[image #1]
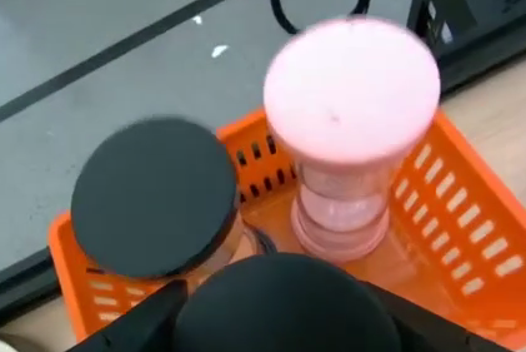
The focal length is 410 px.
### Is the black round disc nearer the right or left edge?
left

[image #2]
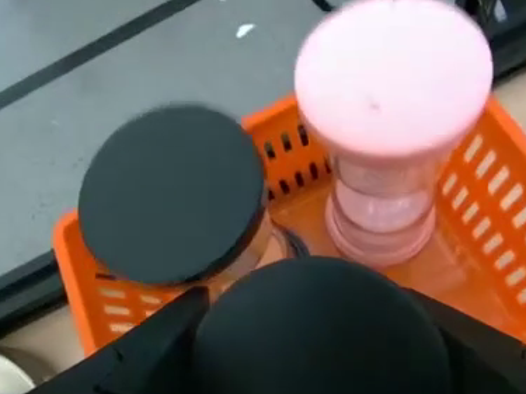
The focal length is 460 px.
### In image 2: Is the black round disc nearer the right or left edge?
left

